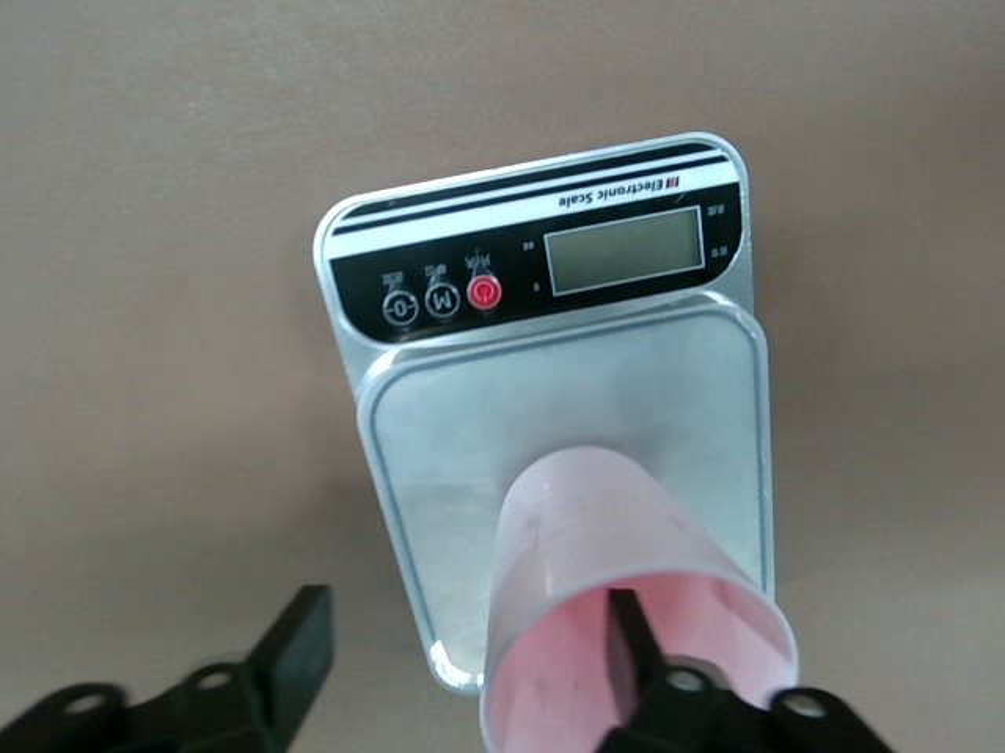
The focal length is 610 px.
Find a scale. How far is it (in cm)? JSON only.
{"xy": [531, 309], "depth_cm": 21.5}
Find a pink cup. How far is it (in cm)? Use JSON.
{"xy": [588, 524], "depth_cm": 16.5}
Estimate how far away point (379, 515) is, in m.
0.258
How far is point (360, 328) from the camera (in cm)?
21.1
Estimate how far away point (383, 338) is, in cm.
21.3
